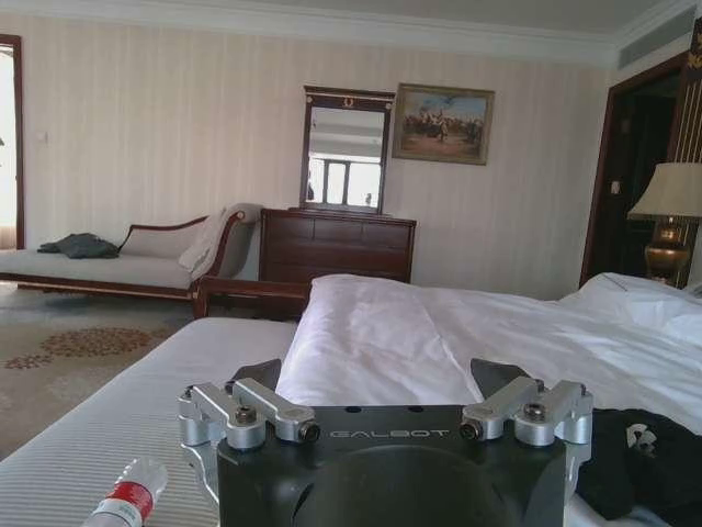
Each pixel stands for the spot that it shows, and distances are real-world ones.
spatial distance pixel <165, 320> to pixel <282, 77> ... 2.14 meters
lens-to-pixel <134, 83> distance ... 3.54 meters
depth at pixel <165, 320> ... 3.13 meters
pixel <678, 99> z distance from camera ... 2.73 meters
